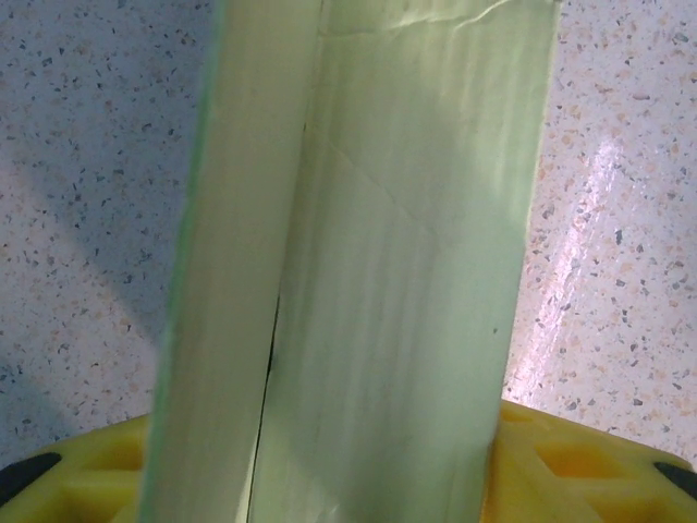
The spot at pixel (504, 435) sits 7.0 cm from the camera.
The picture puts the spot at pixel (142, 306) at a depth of 17.5 cm.
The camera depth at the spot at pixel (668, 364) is 16.2 cm.
